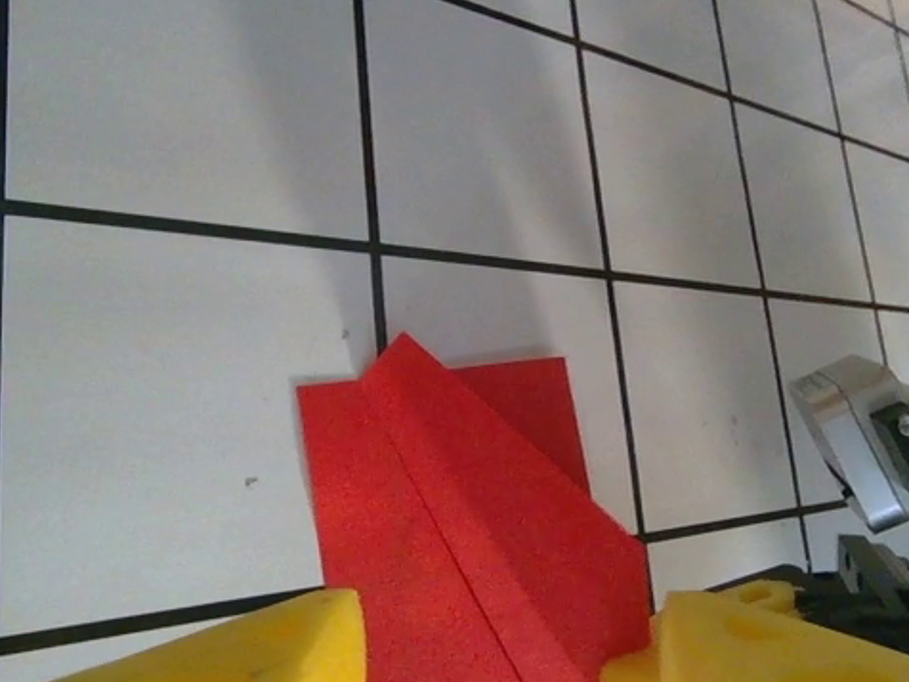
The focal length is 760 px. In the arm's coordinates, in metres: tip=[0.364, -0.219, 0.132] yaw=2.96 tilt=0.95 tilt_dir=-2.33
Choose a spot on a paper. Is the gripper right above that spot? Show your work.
Paper: pixel (465, 520)
Spot straight below the gripper: (214, 602)
Offset right in the image ≈ 0.071 m
Offset up in the image ≈ 0.023 m
Image right, in the arm's axes = (cos(yaw), sin(yaw)) = (cos(2.96), sin(2.96)) = (-0.984, 0.181)
Image up, in the arm's axes = (-sin(yaw), cos(yaw)) = (-0.181, -0.984)
Move = offset right × image right + offset up × image up = 0.071 × (-0.984, 0.181) + 0.023 × (-0.181, -0.984) = (-0.074, -0.010) m
Goal = tip + move = (0.364, -0.219) + (-0.074, -0.010) = (0.290, -0.229) m
Distance to move = √((-0.074)² + (-0.010)²) = 0.075 m
Lined up (within 0.02 m)? 0.075 ≥ 0.02, so no
